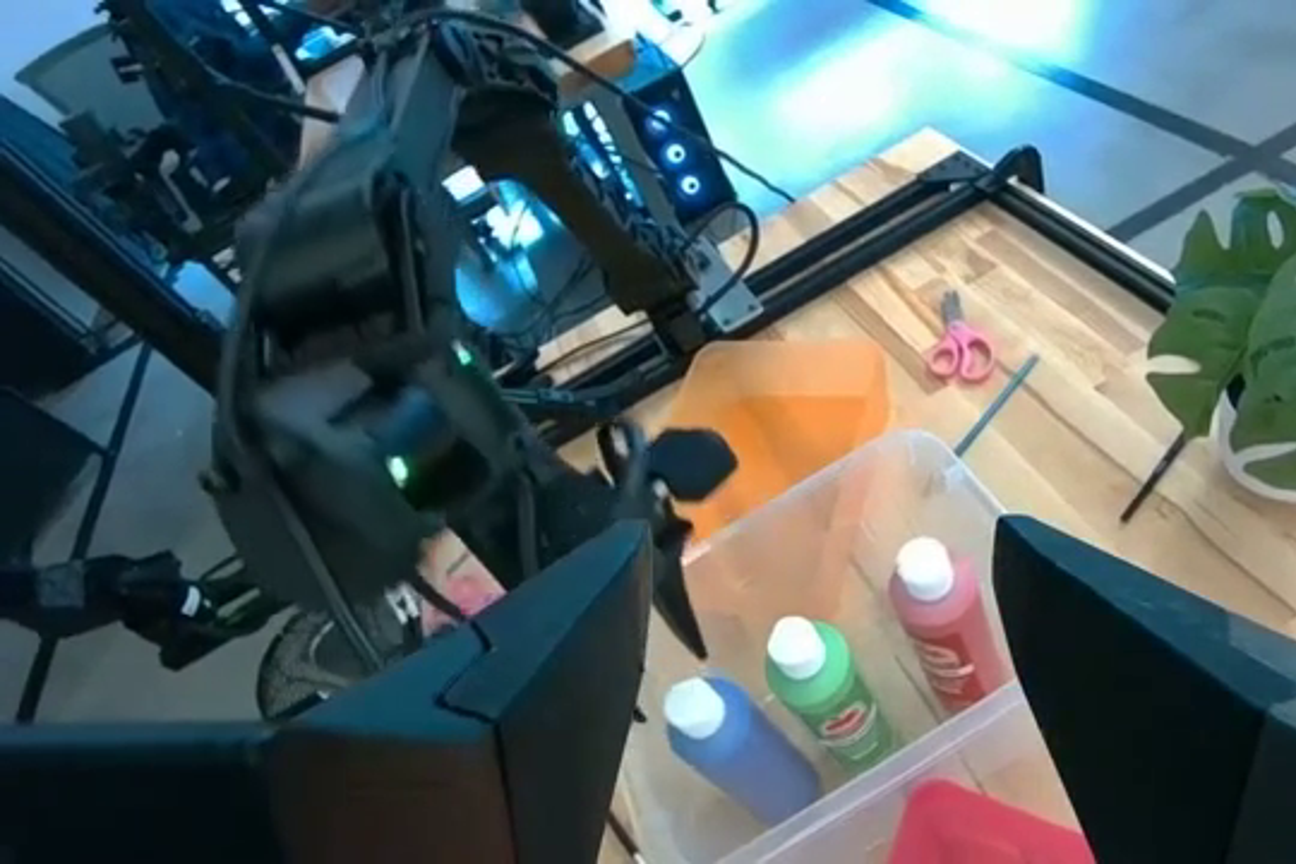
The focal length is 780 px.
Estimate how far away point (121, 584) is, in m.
0.75
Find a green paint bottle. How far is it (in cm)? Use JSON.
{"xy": [812, 673], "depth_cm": 41.7}
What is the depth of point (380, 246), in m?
0.30
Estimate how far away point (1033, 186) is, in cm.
86.1
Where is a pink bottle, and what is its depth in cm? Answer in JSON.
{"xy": [937, 586], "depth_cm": 41.9}
